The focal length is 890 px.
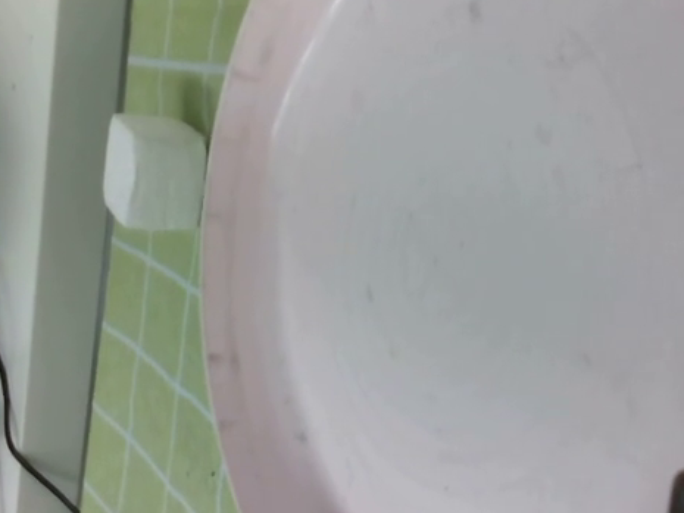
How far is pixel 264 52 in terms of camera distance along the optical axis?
0.25 m

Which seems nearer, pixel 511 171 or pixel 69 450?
pixel 511 171

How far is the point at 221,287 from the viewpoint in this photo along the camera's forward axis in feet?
0.88

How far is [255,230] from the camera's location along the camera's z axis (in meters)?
0.27

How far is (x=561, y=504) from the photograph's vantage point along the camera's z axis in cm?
16.5

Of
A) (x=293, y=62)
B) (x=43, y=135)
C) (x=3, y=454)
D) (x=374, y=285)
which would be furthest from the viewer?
(x=3, y=454)

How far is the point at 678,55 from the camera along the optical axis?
14.4cm

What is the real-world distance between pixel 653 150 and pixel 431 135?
6.2cm

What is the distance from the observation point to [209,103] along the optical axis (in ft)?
1.01

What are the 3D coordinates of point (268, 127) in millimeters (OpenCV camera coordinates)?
(-21, -37, 261)

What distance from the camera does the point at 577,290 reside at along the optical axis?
162mm

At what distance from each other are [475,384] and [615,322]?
0.04 meters

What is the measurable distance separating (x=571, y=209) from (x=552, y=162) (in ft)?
0.03

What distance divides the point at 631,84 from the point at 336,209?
9.9 centimetres

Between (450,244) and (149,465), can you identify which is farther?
(149,465)

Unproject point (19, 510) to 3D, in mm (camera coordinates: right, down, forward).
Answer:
(-174, 138, 489)

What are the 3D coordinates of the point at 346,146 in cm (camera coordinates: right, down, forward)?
(0.1, -2.8, 23.1)

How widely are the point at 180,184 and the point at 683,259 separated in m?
0.20

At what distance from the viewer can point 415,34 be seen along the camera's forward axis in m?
0.21

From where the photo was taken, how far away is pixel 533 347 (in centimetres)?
17.2

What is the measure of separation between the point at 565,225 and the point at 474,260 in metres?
0.03

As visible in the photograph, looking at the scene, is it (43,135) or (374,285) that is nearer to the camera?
(374,285)

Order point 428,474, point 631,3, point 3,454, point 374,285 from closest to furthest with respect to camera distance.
point 631,3 < point 428,474 < point 374,285 < point 3,454
